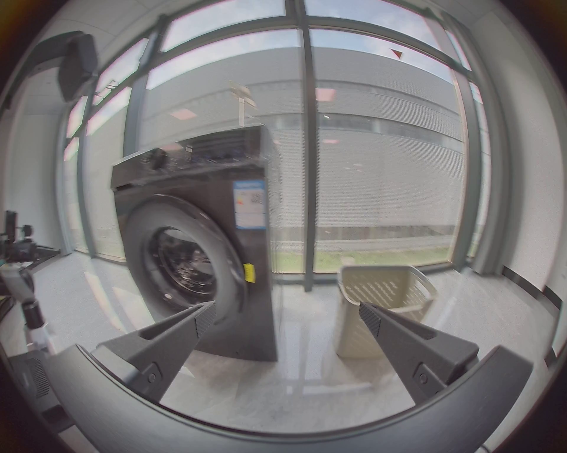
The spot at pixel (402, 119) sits 27.0 in from the camera.
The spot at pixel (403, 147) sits 29.4 in from the camera.
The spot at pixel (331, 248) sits 38.9 in from the camera.
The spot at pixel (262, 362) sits 20.1 in from the camera.
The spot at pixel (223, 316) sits 17.4 in from the camera.
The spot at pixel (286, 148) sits 34.4 in from the camera.
